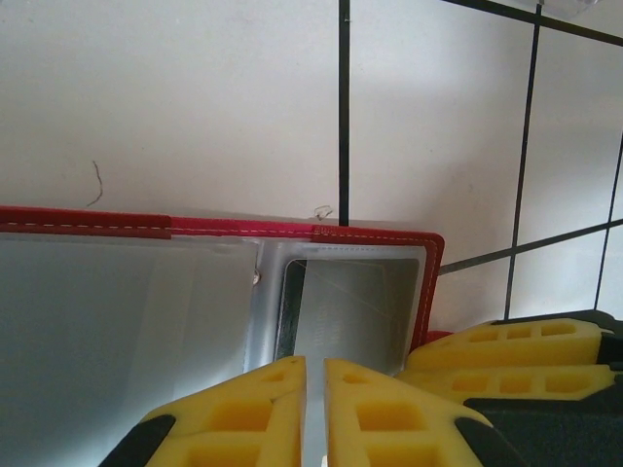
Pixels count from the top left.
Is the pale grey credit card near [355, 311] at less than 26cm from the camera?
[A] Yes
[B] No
A
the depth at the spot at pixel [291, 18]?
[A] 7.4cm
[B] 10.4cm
B
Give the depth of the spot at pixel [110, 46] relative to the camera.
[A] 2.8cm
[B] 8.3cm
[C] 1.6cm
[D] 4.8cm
B
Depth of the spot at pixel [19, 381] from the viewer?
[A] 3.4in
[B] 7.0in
A
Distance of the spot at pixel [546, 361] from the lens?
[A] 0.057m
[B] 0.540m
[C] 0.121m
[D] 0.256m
C
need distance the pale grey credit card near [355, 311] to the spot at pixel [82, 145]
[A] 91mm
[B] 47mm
A
